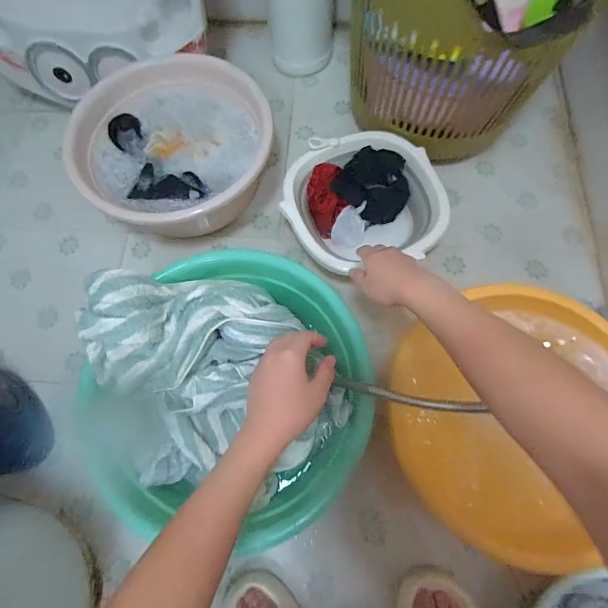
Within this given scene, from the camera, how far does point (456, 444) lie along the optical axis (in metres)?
0.54

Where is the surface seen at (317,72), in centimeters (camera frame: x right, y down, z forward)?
(3.1, -52.4, 83.7)

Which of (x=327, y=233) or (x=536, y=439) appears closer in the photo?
(x=536, y=439)

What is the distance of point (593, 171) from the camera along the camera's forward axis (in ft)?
2.25

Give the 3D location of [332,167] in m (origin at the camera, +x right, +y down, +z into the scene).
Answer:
(0.052, -0.248, 0.671)

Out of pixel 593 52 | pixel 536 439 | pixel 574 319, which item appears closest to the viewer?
pixel 536 439

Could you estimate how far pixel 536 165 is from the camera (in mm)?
743

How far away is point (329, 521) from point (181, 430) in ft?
0.89

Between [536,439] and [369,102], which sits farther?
[369,102]

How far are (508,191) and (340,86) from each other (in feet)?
1.42

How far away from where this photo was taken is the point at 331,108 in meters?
0.82

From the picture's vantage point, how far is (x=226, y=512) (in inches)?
11.64

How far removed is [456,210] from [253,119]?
0.43m

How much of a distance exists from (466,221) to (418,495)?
496 mm

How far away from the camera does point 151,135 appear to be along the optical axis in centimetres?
68.4

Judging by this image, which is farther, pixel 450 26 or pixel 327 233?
pixel 327 233

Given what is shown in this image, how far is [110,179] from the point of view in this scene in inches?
25.83

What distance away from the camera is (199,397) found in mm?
465

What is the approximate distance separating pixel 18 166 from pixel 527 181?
3.539 ft

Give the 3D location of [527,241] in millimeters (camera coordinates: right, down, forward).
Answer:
(428, -120, 707)

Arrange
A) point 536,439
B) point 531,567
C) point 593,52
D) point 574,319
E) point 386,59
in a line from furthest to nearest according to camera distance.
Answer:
1. point 593,52
2. point 386,59
3. point 574,319
4. point 531,567
5. point 536,439

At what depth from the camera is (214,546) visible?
280 millimetres

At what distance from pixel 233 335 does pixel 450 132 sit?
52.1 cm
